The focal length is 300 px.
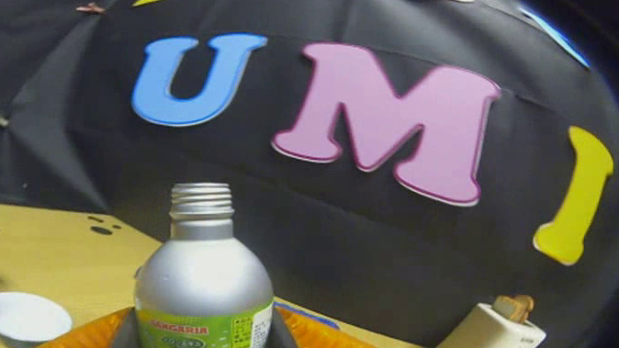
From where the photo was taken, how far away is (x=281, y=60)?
1.755 feet

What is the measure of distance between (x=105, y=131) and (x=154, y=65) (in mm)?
245

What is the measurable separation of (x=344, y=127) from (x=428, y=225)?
23.2 cm

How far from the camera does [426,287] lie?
17.72 inches

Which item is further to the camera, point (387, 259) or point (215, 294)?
point (387, 259)

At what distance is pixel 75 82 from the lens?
62.6cm

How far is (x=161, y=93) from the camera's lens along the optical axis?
0.578m

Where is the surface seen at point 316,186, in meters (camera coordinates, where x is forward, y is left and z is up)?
(0.509, -0.013, -0.025)

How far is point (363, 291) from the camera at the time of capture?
1.565ft

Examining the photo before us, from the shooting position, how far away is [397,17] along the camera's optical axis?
495 millimetres

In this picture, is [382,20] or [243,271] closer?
[243,271]

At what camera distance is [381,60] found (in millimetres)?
496

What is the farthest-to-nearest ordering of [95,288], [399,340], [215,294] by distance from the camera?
[399,340], [95,288], [215,294]

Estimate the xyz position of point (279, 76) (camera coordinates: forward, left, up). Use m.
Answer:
(0.534, 0.044, 0.211)

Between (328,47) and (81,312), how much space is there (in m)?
0.635

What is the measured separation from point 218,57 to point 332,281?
0.547m

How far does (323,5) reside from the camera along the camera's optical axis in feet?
1.733
